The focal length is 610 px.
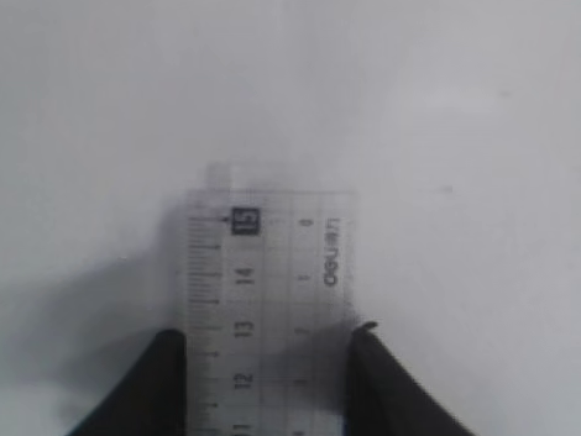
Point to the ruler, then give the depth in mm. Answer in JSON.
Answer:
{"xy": [267, 276], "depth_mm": 106}

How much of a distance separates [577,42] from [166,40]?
7.3cm

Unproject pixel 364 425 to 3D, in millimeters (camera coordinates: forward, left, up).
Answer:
(102, -12, -34)

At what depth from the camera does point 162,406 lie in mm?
92

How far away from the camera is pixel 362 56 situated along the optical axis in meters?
0.109

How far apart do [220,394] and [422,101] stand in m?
0.065

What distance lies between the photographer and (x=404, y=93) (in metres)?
0.111

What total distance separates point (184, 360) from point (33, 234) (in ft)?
0.122

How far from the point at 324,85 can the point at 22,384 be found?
8.3cm

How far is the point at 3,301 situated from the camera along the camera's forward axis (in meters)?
0.115

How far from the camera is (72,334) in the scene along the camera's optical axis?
0.385 ft

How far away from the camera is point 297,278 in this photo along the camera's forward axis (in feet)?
0.351

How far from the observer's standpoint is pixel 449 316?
121 millimetres

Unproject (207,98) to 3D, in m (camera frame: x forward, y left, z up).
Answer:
(0.109, 0.015, 0.022)

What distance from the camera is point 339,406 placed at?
0.115m
